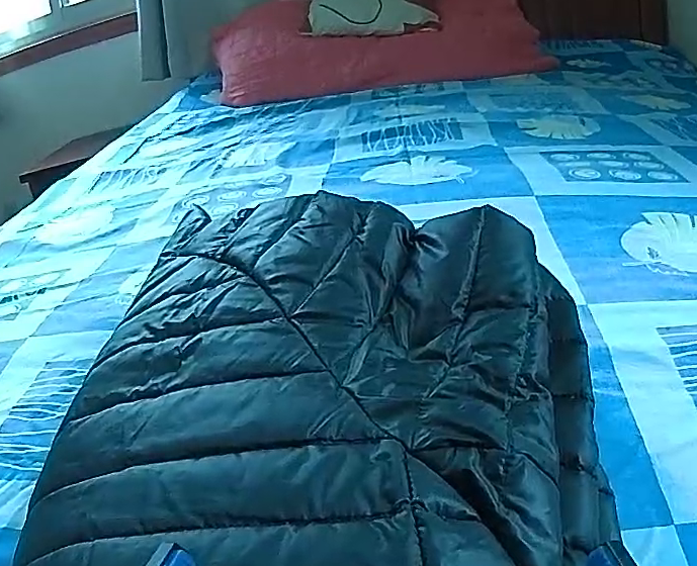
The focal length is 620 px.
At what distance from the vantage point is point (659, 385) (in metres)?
0.364

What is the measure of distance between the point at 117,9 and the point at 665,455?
2.178 meters

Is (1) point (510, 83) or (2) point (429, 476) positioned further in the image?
(1) point (510, 83)

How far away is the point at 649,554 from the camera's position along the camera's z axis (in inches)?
10.04

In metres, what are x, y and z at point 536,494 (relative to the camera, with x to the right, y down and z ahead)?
(0.058, 0.065, 0.178)

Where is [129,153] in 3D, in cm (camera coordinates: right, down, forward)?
(-44.8, -27.9, 121.2)

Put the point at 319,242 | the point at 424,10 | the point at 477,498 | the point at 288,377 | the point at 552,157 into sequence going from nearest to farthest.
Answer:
the point at 477,498 < the point at 288,377 < the point at 319,242 < the point at 552,157 < the point at 424,10

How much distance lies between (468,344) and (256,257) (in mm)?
108

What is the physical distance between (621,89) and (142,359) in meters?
1.231

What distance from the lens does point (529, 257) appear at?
0.845 feet

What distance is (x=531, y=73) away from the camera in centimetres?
138.7

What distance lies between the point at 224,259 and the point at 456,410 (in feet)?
0.464

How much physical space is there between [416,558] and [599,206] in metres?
0.558

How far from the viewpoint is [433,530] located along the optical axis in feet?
0.536

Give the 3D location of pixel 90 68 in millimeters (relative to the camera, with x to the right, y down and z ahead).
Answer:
(-892, -774, 1946)

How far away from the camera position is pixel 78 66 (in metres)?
1.945

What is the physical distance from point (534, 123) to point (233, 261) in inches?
31.44

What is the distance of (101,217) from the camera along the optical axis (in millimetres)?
845

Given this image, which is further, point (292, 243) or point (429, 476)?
point (292, 243)

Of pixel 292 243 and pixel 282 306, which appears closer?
pixel 282 306

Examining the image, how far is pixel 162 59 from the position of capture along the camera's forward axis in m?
1.812

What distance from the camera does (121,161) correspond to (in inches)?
45.48

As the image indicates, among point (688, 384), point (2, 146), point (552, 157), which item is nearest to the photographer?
point (688, 384)
